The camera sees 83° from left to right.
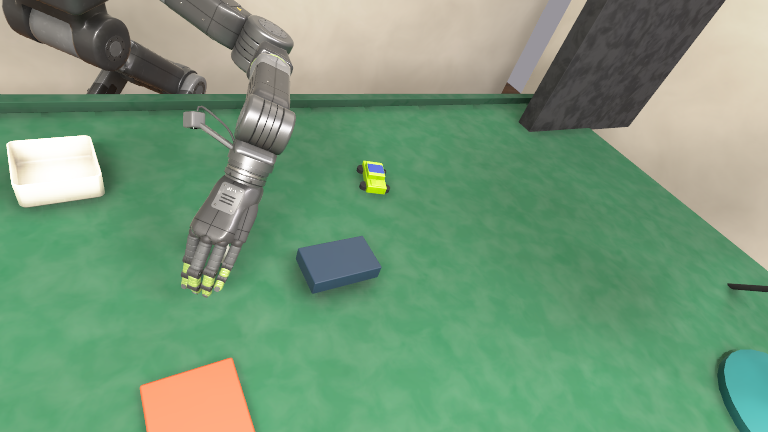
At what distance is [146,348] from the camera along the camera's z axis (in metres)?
0.604

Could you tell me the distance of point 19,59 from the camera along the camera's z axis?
1.795 m

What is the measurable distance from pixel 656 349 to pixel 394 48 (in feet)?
7.328

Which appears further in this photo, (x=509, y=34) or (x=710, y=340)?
(x=509, y=34)

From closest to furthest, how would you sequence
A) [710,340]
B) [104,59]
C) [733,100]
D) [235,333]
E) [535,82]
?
1. [235,333]
2. [710,340]
3. [104,59]
4. [733,100]
5. [535,82]

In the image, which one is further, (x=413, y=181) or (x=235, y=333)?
(x=413, y=181)

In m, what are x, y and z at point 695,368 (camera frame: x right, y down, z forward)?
(0.631, 0.309, 0.881)

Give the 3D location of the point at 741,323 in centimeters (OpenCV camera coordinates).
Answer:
(84.9, 25.5, 103.3)

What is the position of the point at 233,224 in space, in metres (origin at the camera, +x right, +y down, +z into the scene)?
(-0.209, 0.012, 0.603)

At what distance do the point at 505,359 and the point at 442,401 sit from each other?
0.157 metres

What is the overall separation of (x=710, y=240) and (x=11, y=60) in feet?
8.654

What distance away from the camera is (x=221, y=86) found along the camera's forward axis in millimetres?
2292

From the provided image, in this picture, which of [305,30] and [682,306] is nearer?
[682,306]

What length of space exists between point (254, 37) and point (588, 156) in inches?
44.88

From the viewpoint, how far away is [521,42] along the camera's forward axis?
10.269ft

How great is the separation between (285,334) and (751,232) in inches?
89.47

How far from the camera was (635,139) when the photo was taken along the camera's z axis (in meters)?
2.375

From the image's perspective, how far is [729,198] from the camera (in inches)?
80.84

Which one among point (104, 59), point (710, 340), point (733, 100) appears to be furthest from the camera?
point (733, 100)

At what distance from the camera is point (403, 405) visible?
65.1cm

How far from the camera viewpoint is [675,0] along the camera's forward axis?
1327 mm

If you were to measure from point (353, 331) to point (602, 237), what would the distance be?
754 millimetres

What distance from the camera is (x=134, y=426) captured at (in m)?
0.534
